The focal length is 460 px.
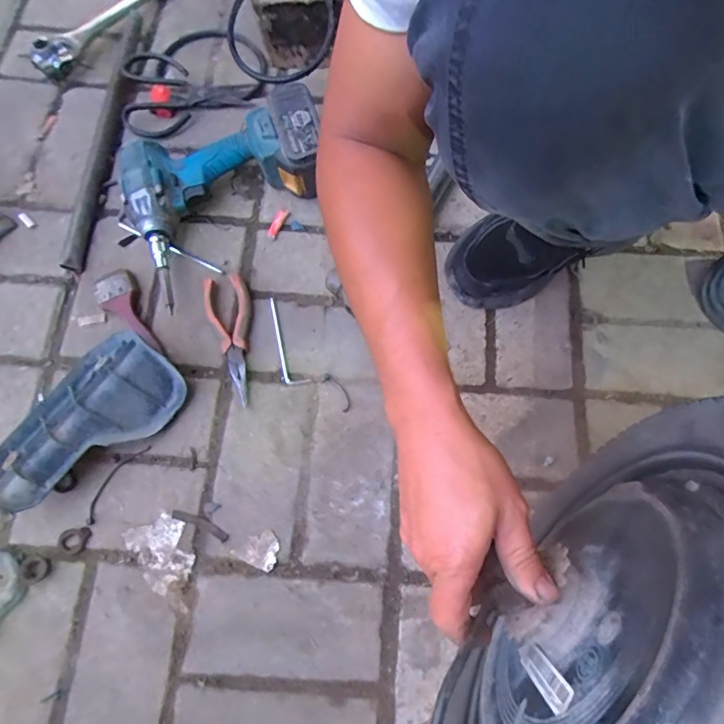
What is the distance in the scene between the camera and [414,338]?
29.4cm

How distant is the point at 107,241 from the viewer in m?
0.577

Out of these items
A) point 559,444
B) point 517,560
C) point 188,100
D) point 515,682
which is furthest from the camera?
point 188,100

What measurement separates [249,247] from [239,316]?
0.319ft

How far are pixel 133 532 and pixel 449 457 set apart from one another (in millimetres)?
375

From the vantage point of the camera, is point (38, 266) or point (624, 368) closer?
point (624, 368)

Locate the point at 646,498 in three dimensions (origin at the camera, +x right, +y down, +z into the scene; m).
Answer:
(0.181, 0.087, 0.278)

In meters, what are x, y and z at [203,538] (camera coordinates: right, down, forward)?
(-0.160, 0.182, 0.478)

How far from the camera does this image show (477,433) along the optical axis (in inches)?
10.89

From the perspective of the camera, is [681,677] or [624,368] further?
[624,368]

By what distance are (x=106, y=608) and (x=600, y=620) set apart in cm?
45.0

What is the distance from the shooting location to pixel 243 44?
0.630m

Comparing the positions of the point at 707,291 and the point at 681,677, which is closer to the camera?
the point at 681,677

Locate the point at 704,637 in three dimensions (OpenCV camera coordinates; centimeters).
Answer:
(14.9, 12.0, 18.7)

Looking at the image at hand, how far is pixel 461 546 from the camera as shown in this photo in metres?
0.248

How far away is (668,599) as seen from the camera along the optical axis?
8.37 inches

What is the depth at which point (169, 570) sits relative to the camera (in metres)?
0.468

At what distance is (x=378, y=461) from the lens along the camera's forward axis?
494mm

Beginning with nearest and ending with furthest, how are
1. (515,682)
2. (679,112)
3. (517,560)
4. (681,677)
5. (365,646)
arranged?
(679,112)
(681,677)
(517,560)
(515,682)
(365,646)

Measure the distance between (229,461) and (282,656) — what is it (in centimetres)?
19.8

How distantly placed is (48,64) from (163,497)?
0.576 meters

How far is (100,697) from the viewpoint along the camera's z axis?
1.429ft

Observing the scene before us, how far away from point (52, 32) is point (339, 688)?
876 millimetres
